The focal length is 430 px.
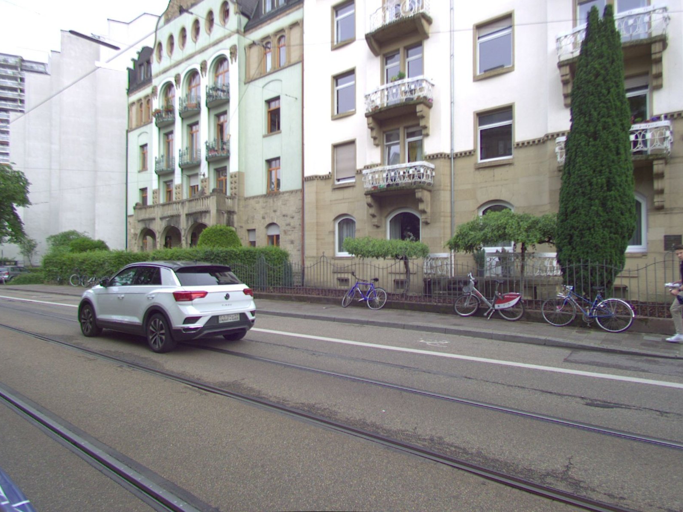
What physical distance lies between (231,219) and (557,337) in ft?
65.9

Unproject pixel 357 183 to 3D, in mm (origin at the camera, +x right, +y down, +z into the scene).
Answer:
(769, -3435, 20864)

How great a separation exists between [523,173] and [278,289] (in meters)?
12.8

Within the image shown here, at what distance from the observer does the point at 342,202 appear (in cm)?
2137

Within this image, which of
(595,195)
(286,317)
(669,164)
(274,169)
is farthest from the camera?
(274,169)

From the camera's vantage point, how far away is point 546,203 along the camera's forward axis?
15781 millimetres

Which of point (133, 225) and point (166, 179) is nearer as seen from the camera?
point (166, 179)

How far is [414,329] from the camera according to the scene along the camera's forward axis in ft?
32.6

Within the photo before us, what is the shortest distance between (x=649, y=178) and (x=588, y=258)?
19.3 feet

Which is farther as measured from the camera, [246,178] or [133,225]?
[133,225]

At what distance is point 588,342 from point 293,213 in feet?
56.2

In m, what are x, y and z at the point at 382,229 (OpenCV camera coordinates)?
(1.87, -1.18, 19.56)

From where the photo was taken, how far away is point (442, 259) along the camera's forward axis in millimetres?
15075

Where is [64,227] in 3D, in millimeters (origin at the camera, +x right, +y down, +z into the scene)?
(-29301, -2977, 43706)

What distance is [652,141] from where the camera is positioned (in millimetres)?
13710

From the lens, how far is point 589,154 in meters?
10.1

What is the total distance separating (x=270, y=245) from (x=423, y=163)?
11.3 meters

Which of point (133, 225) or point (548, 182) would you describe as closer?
point (548, 182)

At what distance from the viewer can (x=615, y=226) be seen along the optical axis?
9.84 metres

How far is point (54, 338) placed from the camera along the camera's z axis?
838cm

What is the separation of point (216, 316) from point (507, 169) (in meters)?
14.0

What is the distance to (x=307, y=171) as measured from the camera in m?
22.5

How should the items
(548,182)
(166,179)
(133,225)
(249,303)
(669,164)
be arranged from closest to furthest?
(249,303)
(669,164)
(548,182)
(166,179)
(133,225)
